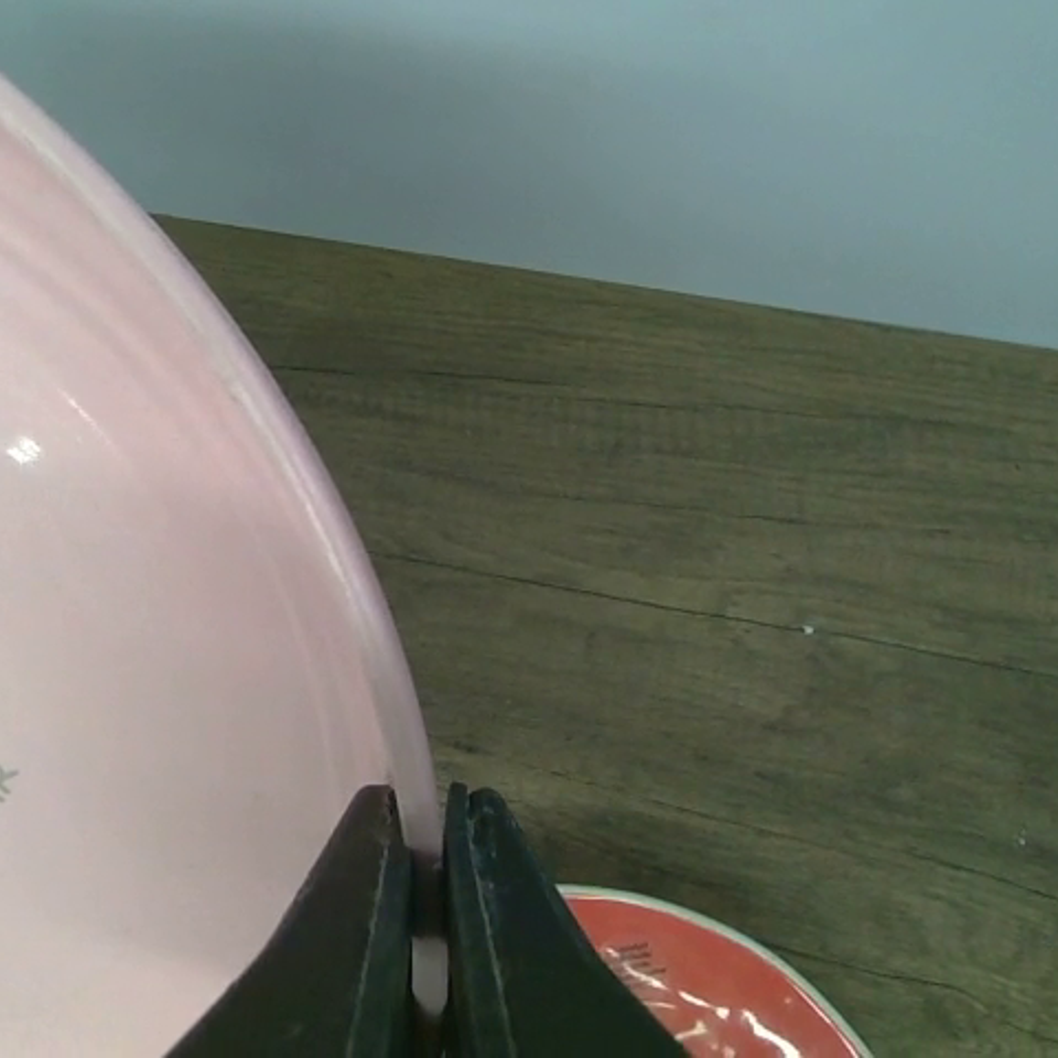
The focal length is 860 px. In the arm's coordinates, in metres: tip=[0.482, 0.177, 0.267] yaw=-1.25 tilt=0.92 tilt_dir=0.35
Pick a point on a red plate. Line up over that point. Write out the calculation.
Red plate: pixel (710, 981)
Going straight down, the gripper lands at: (428, 839)
Error right in the picture ≈ 0.086 m
Error up in the picture ≈ -0.015 m
Picture right, in the arm's axes = (cos(yaw), sin(yaw)) = (cos(-1.25), sin(-1.25)) = (0.315, -0.949)
Picture up, in the arm's axes = (-sin(yaw), cos(yaw)) = (0.949, 0.315)
Move = error right × picture right + error up × picture up = 0.086 × (0.315, -0.949) + (-0.015) × (0.949, 0.315) = (0.013, -0.086) m
Goal = tip + move = (0.482, 0.177) + (0.013, -0.086) = (0.495, 0.091) m
Length of the move = √(0.013² + (-0.086)²) = 0.087 m
Lined up already (within 0.02 m)? 0.087 ≥ 0.02, so no
